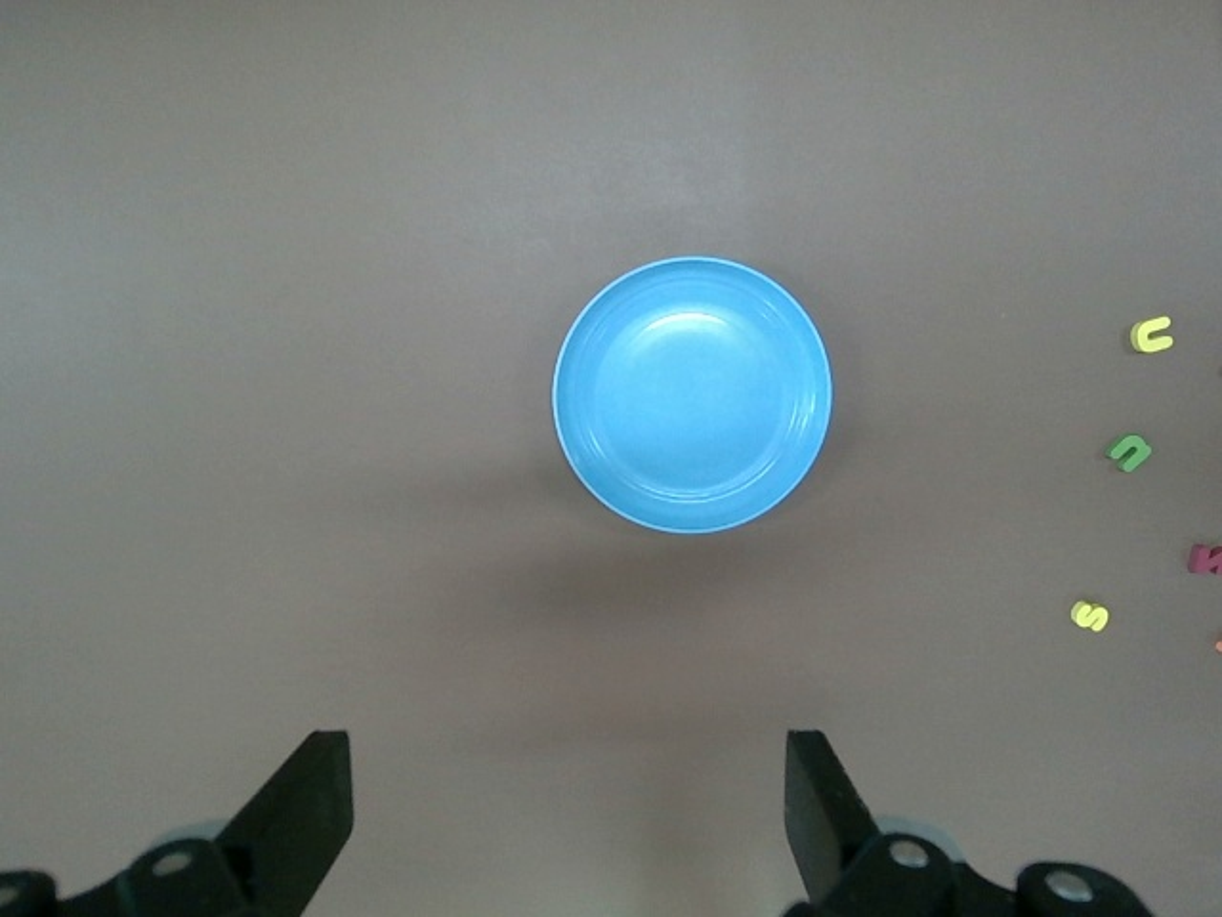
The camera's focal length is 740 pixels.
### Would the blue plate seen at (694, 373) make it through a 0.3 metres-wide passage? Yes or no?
yes

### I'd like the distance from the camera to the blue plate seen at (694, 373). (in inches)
21.2

